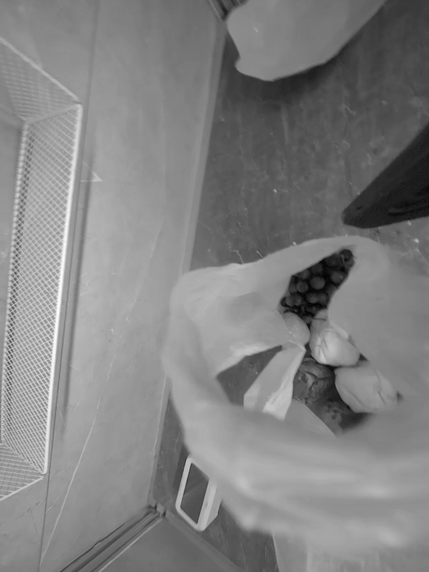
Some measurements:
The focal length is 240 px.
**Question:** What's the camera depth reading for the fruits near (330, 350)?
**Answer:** about 32.7 cm

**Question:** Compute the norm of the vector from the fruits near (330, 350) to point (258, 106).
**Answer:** about 47.0 cm

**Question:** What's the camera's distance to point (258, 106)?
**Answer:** about 50.9 cm

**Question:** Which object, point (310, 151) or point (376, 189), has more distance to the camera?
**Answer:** point (310, 151)

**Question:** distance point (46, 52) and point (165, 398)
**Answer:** about 61.1 cm

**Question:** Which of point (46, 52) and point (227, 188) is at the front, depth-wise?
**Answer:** point (46, 52)

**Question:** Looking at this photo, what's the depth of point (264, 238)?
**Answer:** about 46.6 cm

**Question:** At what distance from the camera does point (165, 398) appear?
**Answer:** about 54.7 cm

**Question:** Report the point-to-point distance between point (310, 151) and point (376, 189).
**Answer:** about 43.1 cm

